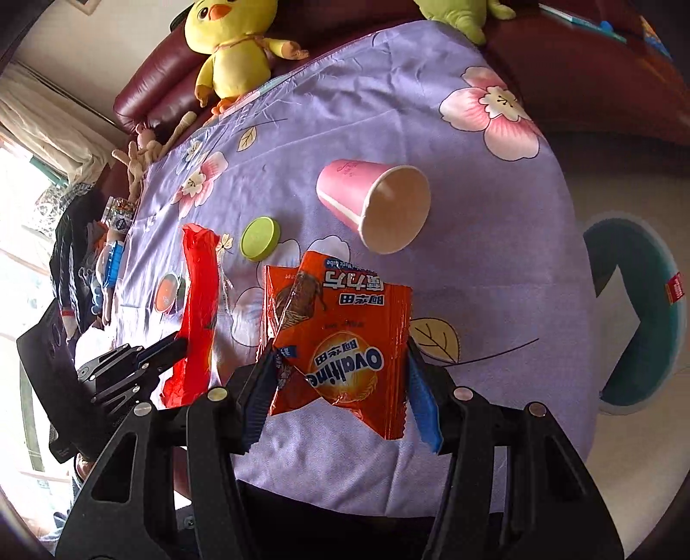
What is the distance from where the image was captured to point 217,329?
0.297 meters

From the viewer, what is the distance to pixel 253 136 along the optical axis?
1.311 feet

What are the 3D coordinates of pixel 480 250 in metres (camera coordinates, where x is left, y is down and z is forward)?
(-0.112, -0.022, 0.191)

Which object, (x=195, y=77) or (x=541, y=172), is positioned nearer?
(x=541, y=172)

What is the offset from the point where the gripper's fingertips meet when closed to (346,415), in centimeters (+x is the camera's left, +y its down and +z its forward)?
(-0.4, 7.9, 7.1)

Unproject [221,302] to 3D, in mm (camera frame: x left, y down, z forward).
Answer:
(151, 31, 309)

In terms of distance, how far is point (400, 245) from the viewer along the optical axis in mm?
216

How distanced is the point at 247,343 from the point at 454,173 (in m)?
0.275

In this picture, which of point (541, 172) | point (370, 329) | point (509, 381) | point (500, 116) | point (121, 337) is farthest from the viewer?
point (121, 337)

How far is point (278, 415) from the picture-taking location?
0.229 m

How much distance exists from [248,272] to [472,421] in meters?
0.287

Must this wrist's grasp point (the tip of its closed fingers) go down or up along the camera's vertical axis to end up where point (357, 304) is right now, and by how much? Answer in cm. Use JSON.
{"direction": "up", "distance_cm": 2.5}

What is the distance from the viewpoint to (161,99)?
858mm

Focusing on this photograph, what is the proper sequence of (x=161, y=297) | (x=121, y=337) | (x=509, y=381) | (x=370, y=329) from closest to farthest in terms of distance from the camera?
(x=370, y=329) → (x=509, y=381) → (x=161, y=297) → (x=121, y=337)

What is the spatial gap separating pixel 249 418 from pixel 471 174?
0.251 metres

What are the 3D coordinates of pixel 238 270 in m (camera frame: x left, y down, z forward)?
(0.127, -0.009, 0.311)

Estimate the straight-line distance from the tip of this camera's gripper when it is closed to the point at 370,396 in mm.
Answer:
31

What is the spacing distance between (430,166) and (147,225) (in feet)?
2.140

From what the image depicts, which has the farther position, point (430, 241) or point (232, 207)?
point (232, 207)

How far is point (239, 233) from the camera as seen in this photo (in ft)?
1.096

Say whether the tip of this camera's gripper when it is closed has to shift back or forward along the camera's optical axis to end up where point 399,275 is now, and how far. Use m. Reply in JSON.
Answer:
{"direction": "forward", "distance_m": 0.088}

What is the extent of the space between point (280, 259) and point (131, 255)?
1.735ft

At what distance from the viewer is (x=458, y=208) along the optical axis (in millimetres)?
210

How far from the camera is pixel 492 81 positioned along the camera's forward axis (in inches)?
8.47

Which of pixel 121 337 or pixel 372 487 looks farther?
pixel 121 337

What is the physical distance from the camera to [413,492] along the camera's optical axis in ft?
0.492

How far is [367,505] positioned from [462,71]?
47.6 cm
